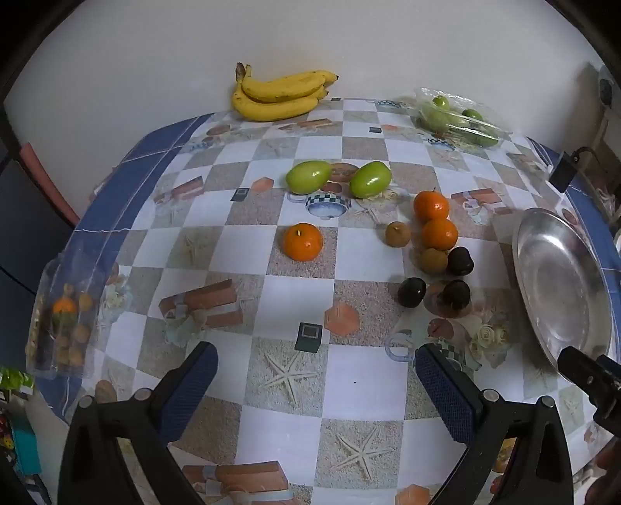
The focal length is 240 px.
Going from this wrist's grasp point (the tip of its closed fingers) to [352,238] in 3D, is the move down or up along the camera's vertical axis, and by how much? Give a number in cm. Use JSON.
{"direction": "up", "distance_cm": 7.0}

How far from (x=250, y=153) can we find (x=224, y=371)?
0.304 meters

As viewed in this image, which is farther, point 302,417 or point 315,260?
point 315,260

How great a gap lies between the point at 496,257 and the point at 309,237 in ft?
0.686

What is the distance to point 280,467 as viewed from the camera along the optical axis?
0.461 ft

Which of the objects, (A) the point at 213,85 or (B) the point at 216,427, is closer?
(B) the point at 216,427

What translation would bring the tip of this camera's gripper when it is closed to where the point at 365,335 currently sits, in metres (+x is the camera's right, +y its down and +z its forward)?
(0.042, 0.016, 0.058)

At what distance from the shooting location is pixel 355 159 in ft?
0.970

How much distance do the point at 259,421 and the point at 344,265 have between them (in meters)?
0.158

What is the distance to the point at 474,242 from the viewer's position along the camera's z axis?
0.223 meters

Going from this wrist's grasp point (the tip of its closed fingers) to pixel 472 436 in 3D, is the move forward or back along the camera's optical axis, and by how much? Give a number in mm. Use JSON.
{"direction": "back", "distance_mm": 82}

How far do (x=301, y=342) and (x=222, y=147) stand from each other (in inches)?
13.73

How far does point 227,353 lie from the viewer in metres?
0.190

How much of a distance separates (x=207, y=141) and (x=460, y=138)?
1.527 feet

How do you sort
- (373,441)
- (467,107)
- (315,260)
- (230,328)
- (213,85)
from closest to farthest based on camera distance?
1. (373,441)
2. (230,328)
3. (315,260)
4. (467,107)
5. (213,85)

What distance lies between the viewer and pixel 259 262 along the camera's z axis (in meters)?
0.231

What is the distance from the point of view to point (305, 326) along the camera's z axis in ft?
0.646

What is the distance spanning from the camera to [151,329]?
204 mm

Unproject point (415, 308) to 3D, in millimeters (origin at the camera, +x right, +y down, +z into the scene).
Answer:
(89, 31, 196)

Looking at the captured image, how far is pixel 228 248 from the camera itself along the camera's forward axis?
24.3 cm

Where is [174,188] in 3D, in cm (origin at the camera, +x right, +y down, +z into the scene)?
(-21.8, -13.2, 30.9)

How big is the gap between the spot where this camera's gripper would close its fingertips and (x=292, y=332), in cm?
6.9

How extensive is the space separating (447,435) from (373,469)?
0.066 meters

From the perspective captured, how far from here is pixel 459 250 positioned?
19.6cm

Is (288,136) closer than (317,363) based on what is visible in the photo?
No

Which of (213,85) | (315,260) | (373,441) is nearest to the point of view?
(373,441)

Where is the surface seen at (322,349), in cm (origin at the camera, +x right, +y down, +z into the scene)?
(0.6, 6.1, 18.7)
